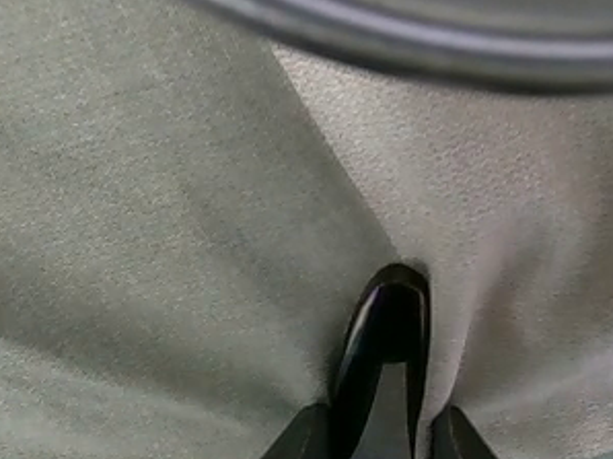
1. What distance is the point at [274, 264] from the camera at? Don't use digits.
Thirteen centimetres
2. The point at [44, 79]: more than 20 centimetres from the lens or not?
No
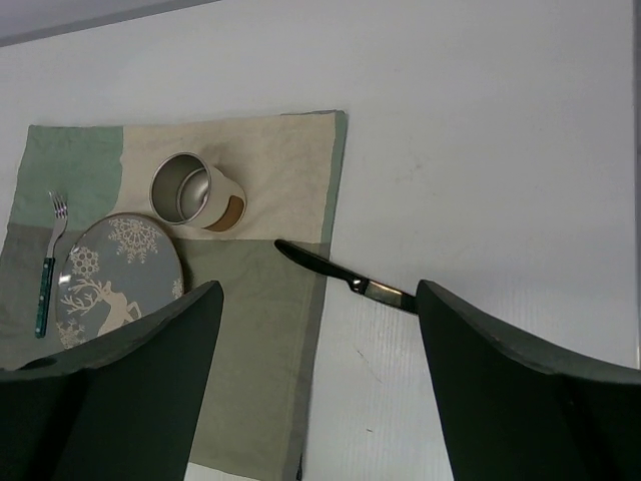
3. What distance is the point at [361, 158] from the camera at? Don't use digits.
Forty-three centimetres
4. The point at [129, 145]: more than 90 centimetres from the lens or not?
No
